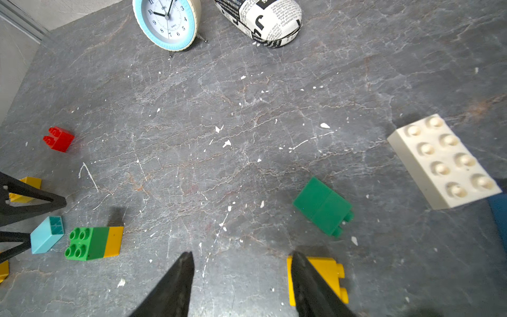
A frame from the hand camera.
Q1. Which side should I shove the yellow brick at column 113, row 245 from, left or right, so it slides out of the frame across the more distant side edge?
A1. Left.

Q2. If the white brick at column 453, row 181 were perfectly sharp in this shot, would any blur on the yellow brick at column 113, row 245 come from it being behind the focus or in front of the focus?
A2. Behind the focus.

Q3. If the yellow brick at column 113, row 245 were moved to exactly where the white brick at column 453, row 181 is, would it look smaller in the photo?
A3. No.

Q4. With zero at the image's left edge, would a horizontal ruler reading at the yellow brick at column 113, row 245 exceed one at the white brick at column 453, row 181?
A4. No.

